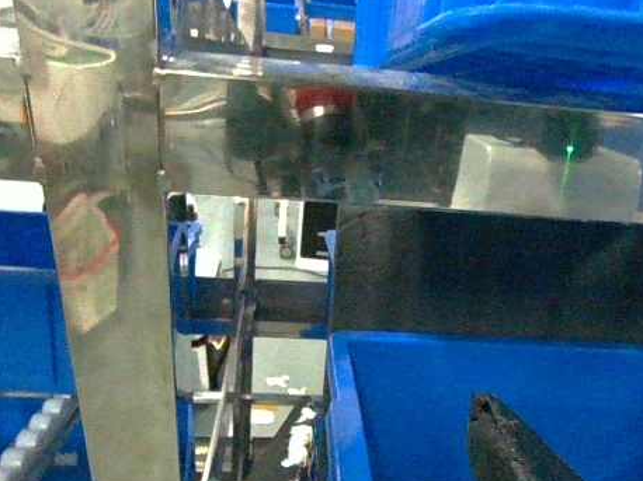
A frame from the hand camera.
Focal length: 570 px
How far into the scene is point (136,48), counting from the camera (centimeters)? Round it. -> It's about 16 cm away.
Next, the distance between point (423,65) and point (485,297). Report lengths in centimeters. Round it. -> They're about 35 cm apart.
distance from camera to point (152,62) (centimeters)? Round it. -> Roughly 16 cm from the viewpoint.
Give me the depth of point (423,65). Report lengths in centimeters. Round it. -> Roughly 19 cm from the viewpoint.
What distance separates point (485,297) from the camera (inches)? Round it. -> 20 in or so.
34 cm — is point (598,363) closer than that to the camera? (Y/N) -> N
